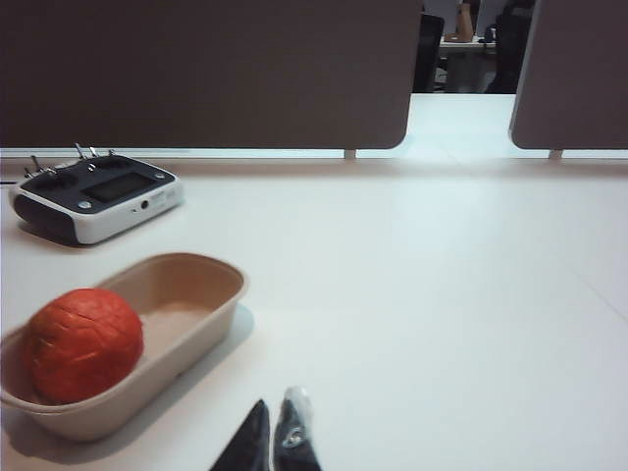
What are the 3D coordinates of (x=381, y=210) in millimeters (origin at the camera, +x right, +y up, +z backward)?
(87, 33, -629)

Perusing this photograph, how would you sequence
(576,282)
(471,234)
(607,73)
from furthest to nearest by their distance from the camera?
1. (607,73)
2. (471,234)
3. (576,282)

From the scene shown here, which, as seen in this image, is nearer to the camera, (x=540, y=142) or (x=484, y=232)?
(x=484, y=232)

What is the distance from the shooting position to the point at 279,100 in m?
0.776

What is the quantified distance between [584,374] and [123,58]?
0.757 meters

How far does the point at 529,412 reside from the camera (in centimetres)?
31.6

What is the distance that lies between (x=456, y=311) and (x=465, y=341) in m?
0.043

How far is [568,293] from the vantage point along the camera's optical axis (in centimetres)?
45.1

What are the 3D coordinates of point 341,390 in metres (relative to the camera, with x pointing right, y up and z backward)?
(0.017, -0.116, -0.331)

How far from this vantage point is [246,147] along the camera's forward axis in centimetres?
81.8

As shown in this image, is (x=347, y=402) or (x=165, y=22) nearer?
(x=347, y=402)

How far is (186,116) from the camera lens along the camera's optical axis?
78.1cm

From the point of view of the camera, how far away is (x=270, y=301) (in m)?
0.429

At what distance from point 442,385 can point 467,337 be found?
0.067 metres

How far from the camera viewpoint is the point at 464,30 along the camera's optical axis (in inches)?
147.87

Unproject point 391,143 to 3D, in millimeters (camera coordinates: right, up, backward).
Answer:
(133, 168, -832)

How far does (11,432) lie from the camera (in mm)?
291

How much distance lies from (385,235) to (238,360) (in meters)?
0.272

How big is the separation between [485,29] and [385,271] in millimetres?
4075

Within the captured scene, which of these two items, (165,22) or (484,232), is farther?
(165,22)

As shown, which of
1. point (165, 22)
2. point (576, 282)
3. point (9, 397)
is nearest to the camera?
point (9, 397)

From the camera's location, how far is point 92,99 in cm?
75.8

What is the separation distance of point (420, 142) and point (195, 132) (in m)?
0.466
